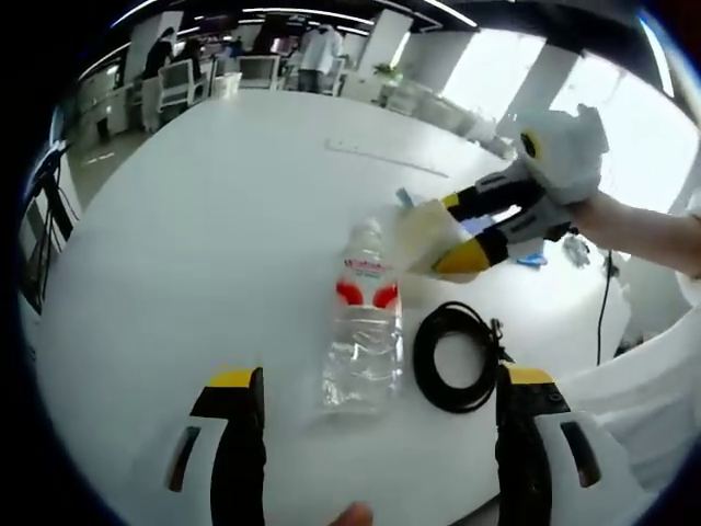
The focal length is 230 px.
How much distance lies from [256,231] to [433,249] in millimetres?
183

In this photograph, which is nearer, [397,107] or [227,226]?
[227,226]

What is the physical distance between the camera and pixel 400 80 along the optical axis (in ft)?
7.63

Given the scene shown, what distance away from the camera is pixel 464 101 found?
287.7 cm

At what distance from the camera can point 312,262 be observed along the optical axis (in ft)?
0.75

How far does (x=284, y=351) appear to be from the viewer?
0.17 metres

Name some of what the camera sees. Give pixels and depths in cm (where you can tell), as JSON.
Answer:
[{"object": "clear plastic bottle", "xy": [364, 330]}, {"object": "coiled black cable", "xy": [456, 356]}, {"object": "white table", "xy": [197, 219], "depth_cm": 20.7}, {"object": "paper cup", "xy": [416, 230], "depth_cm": 20.5}]

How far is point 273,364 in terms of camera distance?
0.16 m

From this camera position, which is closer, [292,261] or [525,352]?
[292,261]

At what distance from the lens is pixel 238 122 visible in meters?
0.39

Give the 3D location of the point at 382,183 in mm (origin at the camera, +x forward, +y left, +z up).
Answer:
(377, -16, 148)

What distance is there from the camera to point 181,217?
20.0 cm

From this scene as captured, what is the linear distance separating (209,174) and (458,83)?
4.44 meters

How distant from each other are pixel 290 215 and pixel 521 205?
258mm

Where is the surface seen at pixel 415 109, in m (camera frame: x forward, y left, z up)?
(2.298, -0.513, 1.962)

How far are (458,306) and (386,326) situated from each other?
0.434 feet

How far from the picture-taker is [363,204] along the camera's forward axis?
1.045 ft

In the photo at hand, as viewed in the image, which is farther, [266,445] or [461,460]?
[461,460]
